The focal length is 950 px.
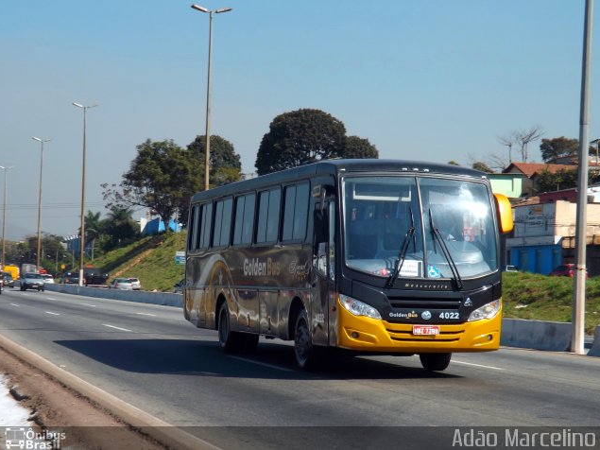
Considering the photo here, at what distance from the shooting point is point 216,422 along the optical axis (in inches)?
379

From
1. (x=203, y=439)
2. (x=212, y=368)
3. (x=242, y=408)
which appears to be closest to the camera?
(x=203, y=439)

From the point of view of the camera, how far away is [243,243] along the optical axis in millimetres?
17312

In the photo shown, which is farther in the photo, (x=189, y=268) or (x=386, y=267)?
(x=189, y=268)

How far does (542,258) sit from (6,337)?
4688 cm

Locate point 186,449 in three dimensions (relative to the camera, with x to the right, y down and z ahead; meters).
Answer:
(-0.93, 1.84, 7.80)

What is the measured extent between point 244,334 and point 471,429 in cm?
957

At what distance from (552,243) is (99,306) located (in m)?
31.3

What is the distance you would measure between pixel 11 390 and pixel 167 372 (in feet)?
10.8

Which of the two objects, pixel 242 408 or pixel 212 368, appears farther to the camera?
pixel 212 368

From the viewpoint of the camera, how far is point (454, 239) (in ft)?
42.8

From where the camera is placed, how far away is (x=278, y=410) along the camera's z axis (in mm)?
10328

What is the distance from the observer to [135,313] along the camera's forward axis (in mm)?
36466

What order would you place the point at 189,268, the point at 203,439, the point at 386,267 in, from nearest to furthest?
the point at 203,439 < the point at 386,267 < the point at 189,268

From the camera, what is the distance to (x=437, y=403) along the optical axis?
10759 mm

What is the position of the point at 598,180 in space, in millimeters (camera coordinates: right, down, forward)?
(24580, -3694, 78262)

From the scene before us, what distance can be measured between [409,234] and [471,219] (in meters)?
1.04

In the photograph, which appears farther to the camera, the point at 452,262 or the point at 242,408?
the point at 452,262

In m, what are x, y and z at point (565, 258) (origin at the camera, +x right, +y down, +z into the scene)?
(16.63, 2.10, 59.54)

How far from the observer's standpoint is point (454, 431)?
881 cm

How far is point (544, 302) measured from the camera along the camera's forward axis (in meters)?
37.2

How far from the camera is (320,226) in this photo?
13219 mm

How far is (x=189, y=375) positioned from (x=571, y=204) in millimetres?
52170
